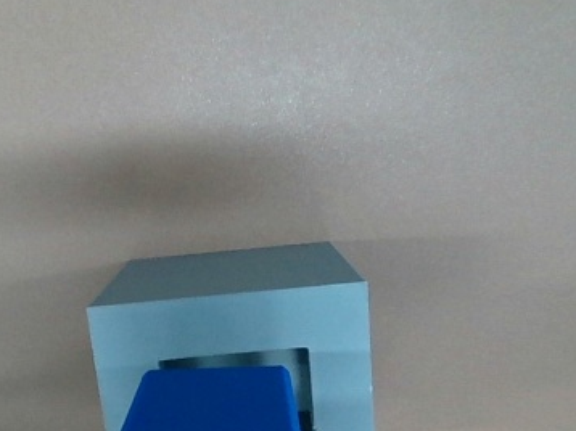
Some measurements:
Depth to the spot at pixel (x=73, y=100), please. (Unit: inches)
10.3 in.
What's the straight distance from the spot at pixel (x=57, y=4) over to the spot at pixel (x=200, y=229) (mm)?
Roughly 108 mm in a straight line.
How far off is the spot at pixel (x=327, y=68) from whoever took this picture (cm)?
Depth: 26.9 cm.
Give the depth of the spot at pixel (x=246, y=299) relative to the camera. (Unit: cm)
19.5 cm.
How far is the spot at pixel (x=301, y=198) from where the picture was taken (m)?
It's roughly 0.273 m from the lens.
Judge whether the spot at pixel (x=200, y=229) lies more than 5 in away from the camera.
yes
